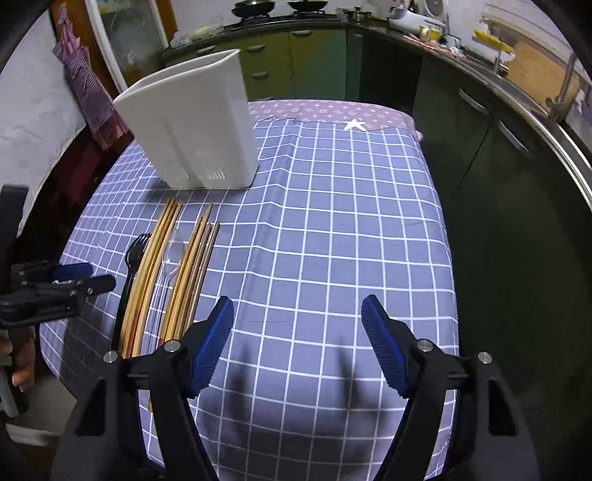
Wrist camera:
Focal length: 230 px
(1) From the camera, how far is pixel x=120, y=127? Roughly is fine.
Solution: 89 centimetres
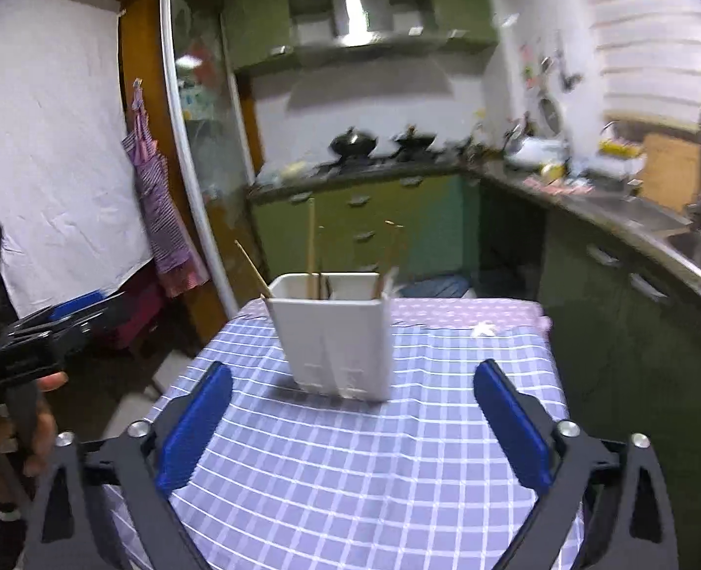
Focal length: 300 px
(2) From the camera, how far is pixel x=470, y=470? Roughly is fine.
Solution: 26 centimetres
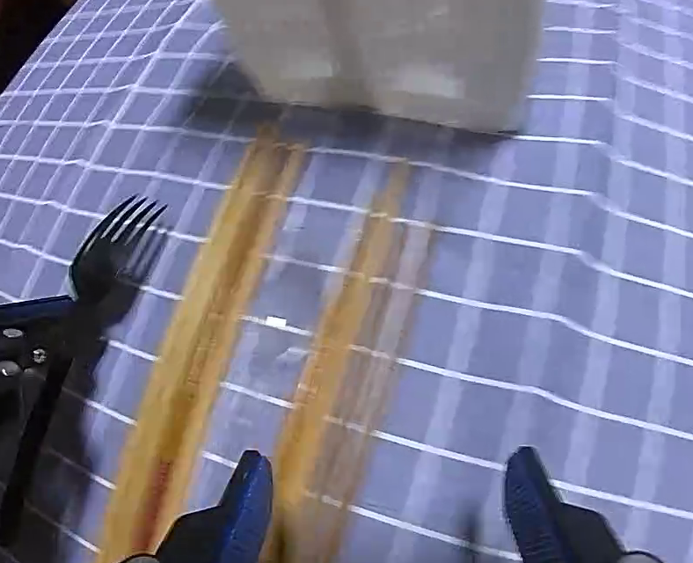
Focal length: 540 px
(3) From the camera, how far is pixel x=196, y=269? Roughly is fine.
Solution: 24 centimetres
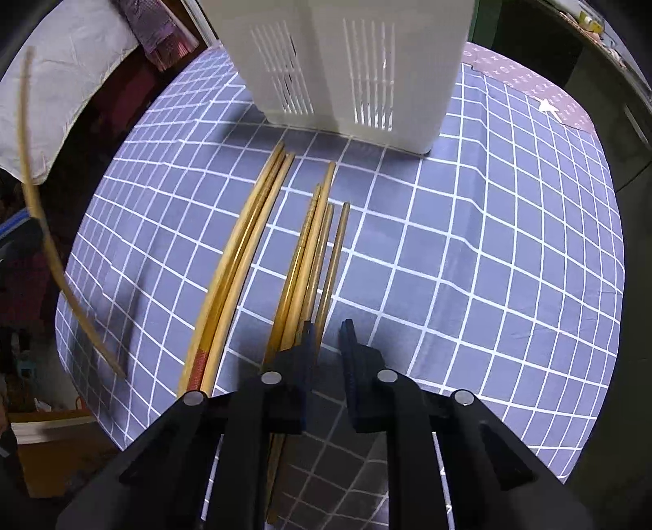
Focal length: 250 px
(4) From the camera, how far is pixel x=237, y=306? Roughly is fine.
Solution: 15 centimetres
